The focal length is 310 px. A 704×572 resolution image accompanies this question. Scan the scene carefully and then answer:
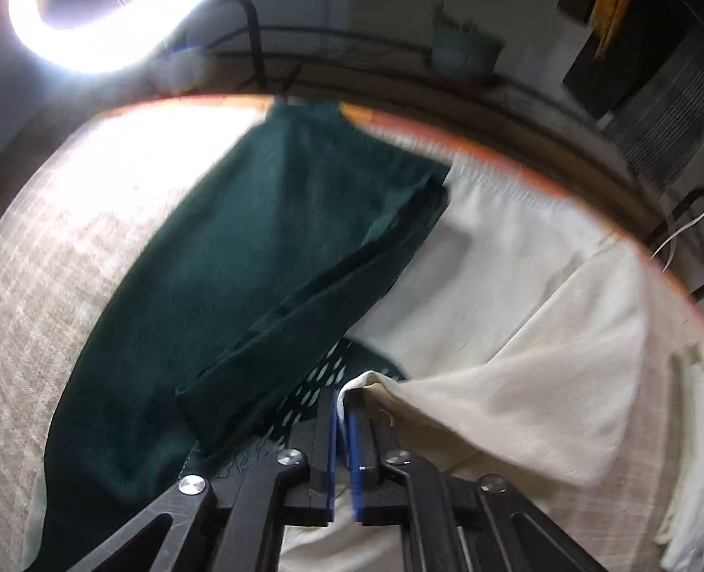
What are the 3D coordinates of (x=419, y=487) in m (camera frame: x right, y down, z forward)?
(0.017, 0.047, 0.062)

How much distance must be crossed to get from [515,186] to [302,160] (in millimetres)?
167

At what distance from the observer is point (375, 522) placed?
0.06m

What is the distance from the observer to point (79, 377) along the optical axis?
0.12m

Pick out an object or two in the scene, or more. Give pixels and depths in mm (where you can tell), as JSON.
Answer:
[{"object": "green panel", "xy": [257, 277], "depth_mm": 161}, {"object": "ring light", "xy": [113, 18]}, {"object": "potted plant", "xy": [465, 49]}]

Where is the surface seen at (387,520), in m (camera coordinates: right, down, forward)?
(0.010, 0.057, 0.060)

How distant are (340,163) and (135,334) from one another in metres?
0.17

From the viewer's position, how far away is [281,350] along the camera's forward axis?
138 millimetres

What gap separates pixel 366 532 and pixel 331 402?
6.7 cm

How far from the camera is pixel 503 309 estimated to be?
0.540ft

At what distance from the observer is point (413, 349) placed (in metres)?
0.15

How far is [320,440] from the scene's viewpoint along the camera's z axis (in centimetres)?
8.3

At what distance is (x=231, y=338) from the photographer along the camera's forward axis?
145mm

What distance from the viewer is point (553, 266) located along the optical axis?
0.18 meters

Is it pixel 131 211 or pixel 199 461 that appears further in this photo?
pixel 131 211

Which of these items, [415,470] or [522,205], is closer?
[415,470]

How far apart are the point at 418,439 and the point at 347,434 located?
4.9cm

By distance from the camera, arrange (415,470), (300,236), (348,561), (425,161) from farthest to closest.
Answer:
(425,161) > (300,236) > (348,561) > (415,470)
